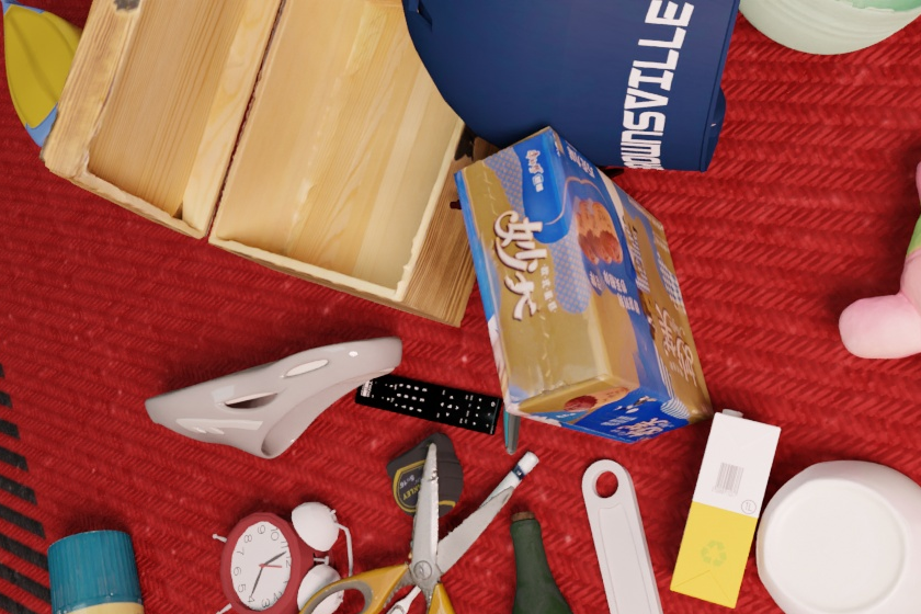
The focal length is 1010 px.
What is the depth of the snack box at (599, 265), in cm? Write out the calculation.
Edges: (540, 129), (623, 442)
Real size ≈ 21.0 cm
Size in pixels = √((623 − 540)² + (442 − 129)²) = 324 px
Depth = focal length × real size ÷ size in pixels = 1010 × 21.0 ÷ 324 = 65.5 cm
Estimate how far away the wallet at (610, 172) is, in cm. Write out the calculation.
Edges: (449, 203), (624, 172)
Real size ≈ 13.2 cm
Size in pixels = √((624 − 449)² + (203 − 172)²) = 178 px
Depth = focal length × real size ÷ size in pixels = 1010 × 13.2 ÷ 178 = 74.9 cm
